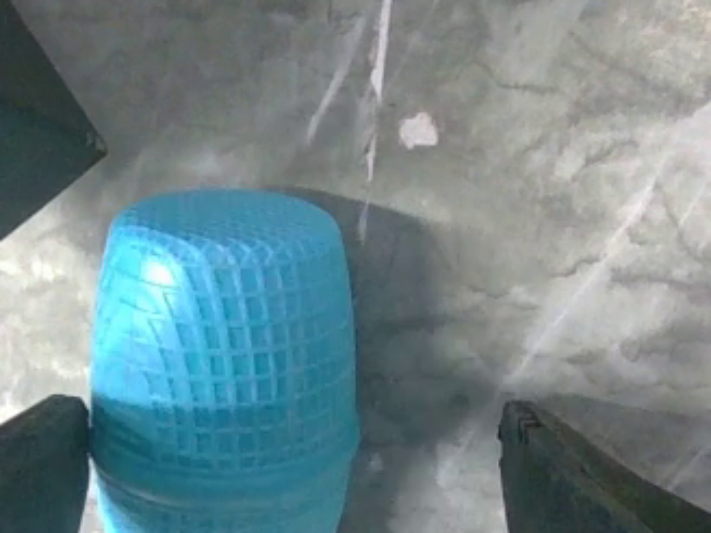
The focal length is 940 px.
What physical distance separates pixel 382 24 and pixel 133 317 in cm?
6.3

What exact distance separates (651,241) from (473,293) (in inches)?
1.19

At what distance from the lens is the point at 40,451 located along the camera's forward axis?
12.3 cm

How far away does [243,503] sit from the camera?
0.136m

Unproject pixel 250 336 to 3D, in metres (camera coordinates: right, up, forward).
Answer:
(-0.015, -0.010, 0.132)

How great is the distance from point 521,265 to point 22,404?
0.140 m

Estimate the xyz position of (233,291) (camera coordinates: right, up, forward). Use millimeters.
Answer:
(-17, -4, 131)

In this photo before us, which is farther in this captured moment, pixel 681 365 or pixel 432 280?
pixel 432 280

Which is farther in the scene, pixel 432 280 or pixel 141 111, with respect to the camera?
pixel 141 111

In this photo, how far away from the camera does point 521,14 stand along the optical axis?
0.141 meters

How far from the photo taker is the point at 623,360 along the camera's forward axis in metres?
0.141

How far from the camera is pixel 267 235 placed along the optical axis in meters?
0.137

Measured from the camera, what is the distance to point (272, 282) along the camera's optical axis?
5.24 inches

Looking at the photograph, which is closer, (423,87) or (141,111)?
(423,87)

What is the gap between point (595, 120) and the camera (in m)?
0.138

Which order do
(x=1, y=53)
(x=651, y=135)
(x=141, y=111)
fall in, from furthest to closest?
(x=141, y=111) → (x=1, y=53) → (x=651, y=135)

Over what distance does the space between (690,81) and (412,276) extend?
0.054 metres

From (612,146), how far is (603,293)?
0.022m

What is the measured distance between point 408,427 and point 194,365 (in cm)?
4.9

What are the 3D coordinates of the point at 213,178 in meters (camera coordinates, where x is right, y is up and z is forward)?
(-0.027, 0.017, 0.181)

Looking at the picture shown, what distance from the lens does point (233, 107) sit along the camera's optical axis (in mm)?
175

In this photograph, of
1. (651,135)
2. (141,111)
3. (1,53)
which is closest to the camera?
(651,135)

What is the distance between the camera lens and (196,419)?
0.132 metres
